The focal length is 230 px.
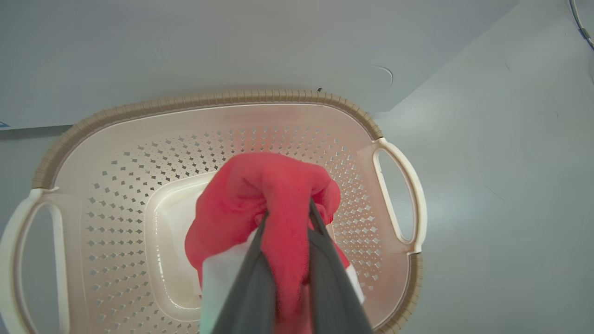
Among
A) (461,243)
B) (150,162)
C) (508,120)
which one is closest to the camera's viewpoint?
(150,162)

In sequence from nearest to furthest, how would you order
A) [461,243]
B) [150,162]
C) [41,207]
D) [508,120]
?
[41,207] → [150,162] → [461,243] → [508,120]

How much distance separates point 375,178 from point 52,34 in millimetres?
262

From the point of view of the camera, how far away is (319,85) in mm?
275

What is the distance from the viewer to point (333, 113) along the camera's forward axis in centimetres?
21.1

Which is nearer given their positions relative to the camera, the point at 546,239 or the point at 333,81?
the point at 333,81

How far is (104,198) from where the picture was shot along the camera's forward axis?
0.213 meters

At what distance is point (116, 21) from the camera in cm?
14.4

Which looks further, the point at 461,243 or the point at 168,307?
the point at 461,243

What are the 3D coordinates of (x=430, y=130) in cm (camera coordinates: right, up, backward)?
(27.4, 6.7, -45.6)

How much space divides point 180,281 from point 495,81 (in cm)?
82.0

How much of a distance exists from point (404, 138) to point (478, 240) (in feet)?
0.741

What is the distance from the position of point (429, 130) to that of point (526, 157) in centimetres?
30.1

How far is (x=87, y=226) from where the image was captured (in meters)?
0.198

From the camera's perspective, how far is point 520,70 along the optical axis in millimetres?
645

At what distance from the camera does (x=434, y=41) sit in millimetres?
236

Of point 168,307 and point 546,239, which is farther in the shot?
point 546,239

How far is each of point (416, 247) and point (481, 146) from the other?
455 mm

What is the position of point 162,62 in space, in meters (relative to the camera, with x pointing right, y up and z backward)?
(-0.112, 0.086, -0.189)

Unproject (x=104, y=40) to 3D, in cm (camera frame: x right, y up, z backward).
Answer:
(-13.6, 8.8, -15.6)

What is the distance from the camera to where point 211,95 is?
193 mm

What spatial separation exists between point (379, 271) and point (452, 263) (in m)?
0.268

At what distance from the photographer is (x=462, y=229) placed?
15.88 inches
